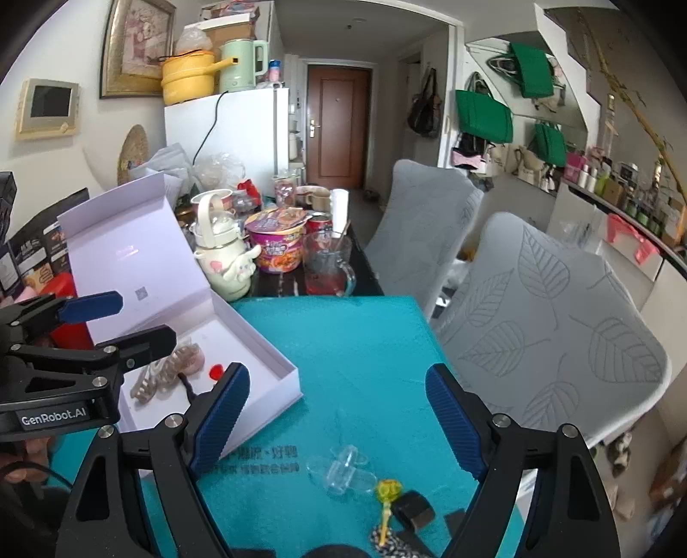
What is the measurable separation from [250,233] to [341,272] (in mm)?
209

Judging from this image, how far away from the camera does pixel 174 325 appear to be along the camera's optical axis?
0.365 meters

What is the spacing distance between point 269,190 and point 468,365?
3.010 feet

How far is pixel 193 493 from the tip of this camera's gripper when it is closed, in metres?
0.093

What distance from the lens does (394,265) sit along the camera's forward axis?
0.824 meters

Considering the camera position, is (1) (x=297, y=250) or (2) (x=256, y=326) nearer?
(2) (x=256, y=326)

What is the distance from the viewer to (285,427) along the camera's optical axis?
28.1cm

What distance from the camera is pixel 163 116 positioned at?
0.777 metres

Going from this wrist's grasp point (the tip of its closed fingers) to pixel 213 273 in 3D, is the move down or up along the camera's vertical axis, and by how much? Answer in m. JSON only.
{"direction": "up", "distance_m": 0.070}

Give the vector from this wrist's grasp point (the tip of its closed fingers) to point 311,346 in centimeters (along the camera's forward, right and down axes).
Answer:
(25.3, -4.0, 4.2)

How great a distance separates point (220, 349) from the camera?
366mm

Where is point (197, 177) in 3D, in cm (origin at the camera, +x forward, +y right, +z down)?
(57.3, -36.7, -30.1)

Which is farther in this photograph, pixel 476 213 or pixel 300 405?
pixel 476 213

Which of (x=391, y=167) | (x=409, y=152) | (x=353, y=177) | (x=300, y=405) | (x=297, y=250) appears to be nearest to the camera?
(x=300, y=405)

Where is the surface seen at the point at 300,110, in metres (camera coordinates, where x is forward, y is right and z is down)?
(2.959, -0.511, -2.476)

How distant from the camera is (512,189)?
67.19 inches

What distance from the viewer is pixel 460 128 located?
4.603 ft

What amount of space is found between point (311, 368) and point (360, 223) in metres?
2.613

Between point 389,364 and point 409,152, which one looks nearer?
point 389,364

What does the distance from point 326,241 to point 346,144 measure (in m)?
3.640

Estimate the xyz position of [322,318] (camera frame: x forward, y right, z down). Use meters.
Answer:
(0.421, -0.025, 0.041)

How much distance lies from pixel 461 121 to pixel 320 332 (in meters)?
1.708

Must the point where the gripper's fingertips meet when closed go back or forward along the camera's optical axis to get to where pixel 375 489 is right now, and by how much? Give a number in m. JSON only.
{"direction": "forward", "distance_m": 0.088}

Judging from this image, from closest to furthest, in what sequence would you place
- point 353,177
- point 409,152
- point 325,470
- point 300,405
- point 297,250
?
point 325,470, point 300,405, point 297,250, point 409,152, point 353,177

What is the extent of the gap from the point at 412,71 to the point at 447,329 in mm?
2949

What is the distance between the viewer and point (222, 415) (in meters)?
0.082

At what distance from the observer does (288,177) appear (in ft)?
2.491
